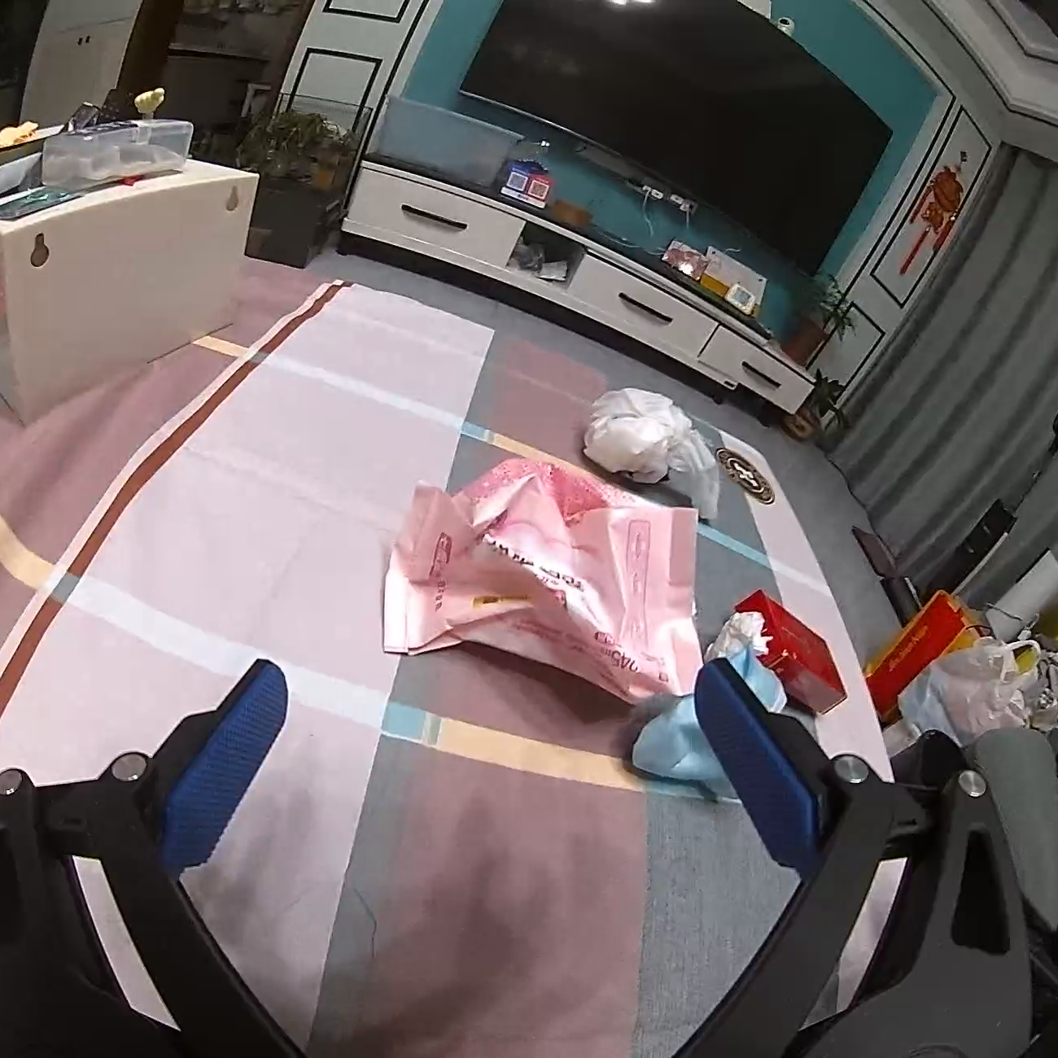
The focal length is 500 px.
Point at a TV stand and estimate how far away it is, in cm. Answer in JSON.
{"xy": [590, 269], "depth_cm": 158.5}
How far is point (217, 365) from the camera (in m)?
0.28
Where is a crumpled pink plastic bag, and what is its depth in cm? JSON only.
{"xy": [549, 579], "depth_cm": 18.2}
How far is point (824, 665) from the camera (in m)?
0.27
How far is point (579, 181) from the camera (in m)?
1.57
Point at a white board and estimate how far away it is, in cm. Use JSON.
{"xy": [109, 286], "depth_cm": 19.2}
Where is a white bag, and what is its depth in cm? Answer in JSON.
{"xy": [639, 436], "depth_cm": 32.8}
